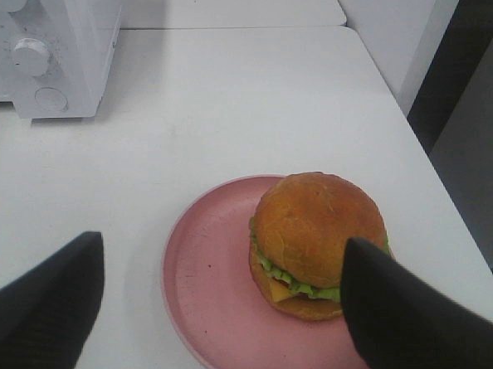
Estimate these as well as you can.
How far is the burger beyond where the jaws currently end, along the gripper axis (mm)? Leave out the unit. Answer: 156
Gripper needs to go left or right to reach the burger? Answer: right
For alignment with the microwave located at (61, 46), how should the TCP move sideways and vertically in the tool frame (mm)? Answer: left: 168, up: 23
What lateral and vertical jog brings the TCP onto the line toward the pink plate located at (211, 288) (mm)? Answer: left: 11, down: 169
